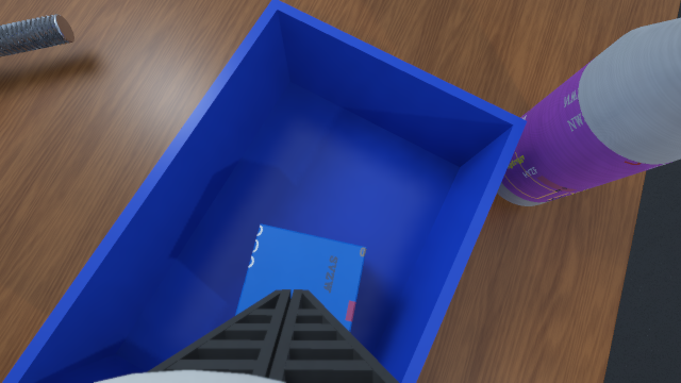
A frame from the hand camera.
| range offset the bin @ (299,167) behind the box @ (304,270) | 75 mm |
| farther from lens, the surface at (495,263) or the bottle @ (602,120) | the surface at (495,263) |
| the surface at (54,19) depth (from camera) | 242 mm |
| the bin @ (299,167) → the bottle @ (602,120) length | 181 mm |
| the surface at (162,196) depth value | 182 mm |
